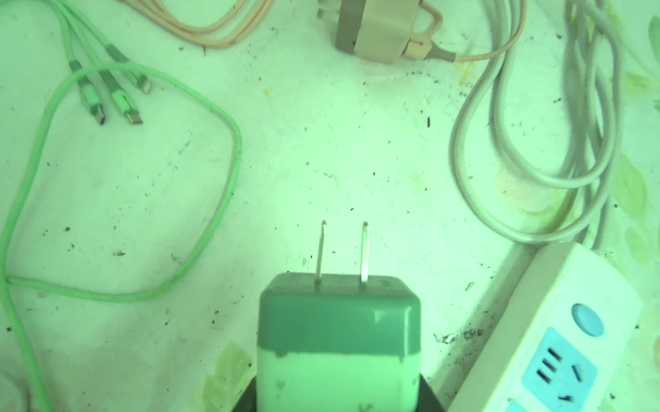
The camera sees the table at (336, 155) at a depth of 20.3 cm.
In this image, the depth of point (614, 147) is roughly 20.5 cm.
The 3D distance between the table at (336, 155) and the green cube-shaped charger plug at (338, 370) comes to 14.9 cm.
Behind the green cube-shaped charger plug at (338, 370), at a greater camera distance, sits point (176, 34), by 14.4 cm.
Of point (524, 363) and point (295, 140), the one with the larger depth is point (295, 140).
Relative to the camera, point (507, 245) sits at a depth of 19.9 cm.
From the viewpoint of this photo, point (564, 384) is 15.0 cm away.
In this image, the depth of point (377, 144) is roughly 20.9 cm.
